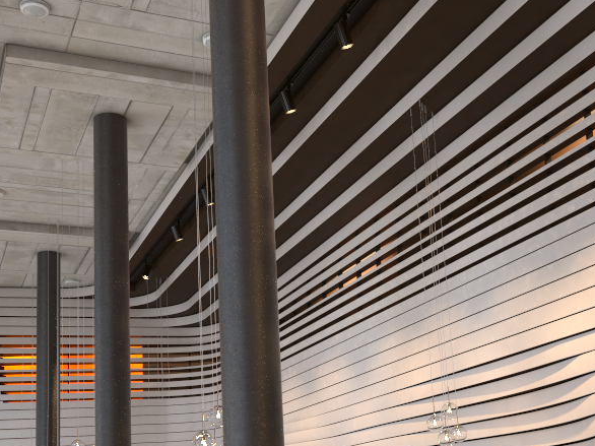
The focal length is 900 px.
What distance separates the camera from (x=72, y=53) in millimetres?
9440

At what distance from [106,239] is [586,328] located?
5.18 metres

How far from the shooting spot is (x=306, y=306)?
14.0 metres

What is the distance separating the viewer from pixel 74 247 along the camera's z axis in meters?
15.0

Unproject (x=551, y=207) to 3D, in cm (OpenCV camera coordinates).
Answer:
(239, -14, 843)

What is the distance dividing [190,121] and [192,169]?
1.35 m

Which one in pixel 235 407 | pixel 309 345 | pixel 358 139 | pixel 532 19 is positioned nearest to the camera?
pixel 235 407

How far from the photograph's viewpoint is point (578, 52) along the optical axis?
8.11 metres

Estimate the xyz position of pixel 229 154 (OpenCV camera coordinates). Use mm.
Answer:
(-427, -424, 5828)

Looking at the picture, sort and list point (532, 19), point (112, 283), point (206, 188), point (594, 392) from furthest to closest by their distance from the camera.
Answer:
point (206, 188) > point (112, 283) > point (532, 19) > point (594, 392)

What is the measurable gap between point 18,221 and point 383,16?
769 cm

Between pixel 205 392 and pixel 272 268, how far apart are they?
12.3 metres

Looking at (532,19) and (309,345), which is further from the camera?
(309,345)

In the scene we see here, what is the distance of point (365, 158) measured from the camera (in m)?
10.9

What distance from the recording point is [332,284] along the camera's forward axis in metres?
12.9

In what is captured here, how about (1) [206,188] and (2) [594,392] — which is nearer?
(2) [594,392]

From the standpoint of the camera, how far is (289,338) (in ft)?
46.0

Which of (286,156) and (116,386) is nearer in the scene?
(116,386)

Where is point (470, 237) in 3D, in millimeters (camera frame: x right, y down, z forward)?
(1836, 151, 9503)

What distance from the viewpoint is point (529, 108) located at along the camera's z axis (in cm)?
892

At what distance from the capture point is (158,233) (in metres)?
14.3

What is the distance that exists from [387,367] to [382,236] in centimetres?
173

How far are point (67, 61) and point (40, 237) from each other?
18.4ft
